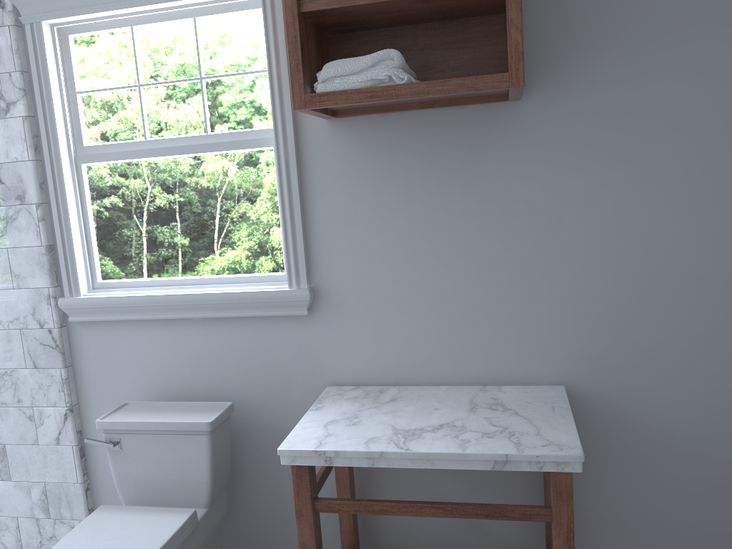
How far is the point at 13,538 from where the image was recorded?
14.1 ft

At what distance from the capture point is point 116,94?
46.5 ft

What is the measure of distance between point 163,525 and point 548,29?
198cm

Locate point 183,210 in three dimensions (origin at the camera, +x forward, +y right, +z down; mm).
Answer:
(14167, -4082, -1430)

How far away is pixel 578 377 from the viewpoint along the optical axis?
6.99 feet

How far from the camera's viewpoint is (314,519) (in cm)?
184

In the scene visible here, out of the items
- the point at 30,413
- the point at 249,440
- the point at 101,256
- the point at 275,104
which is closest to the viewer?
the point at 275,104

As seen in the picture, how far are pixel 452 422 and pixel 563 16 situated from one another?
1291 millimetres

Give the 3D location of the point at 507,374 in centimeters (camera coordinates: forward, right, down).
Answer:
(218, 49, 34)

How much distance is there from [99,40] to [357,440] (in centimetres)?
1485

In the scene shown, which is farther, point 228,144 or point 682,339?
point 228,144

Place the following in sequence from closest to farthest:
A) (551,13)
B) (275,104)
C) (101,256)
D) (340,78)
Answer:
(340,78)
(551,13)
(275,104)
(101,256)

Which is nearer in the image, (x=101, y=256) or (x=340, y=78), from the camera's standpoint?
(x=340, y=78)

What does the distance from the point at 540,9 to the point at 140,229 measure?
13.3m

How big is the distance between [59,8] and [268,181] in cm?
1222

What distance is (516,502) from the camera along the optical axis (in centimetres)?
224

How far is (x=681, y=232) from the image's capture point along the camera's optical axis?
78.4 inches

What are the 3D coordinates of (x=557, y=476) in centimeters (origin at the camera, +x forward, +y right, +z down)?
(166, 50, 53)

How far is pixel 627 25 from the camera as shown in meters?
1.93

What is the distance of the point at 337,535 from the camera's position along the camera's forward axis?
2413 mm

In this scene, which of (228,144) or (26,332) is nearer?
(228,144)

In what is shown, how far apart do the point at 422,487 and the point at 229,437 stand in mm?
728

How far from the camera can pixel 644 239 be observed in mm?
2016
